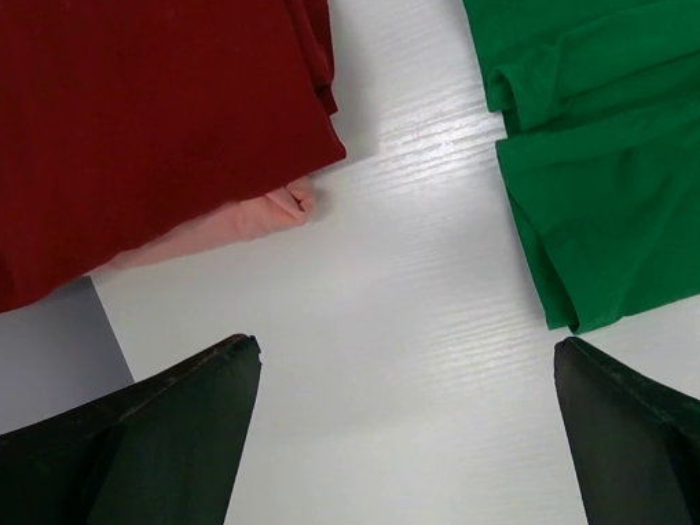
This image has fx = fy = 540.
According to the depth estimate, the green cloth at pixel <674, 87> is twenty-four centimetres from the camera.
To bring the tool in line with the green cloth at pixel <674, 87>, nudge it right.
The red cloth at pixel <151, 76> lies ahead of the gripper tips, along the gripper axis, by thirteen centimetres.
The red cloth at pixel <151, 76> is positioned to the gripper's left.
